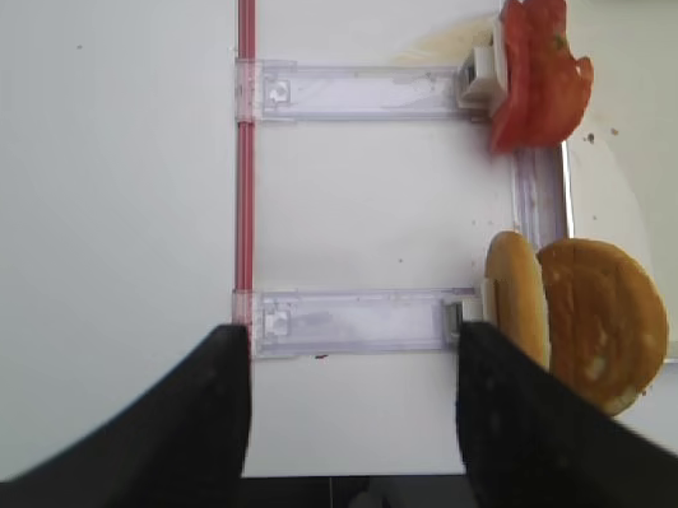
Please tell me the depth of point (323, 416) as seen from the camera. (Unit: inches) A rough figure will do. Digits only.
14

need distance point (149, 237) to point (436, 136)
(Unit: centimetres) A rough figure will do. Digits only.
18

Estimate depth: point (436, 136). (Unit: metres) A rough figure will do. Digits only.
0.38

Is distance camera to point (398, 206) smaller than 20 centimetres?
nope

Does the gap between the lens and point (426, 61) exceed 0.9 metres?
nope

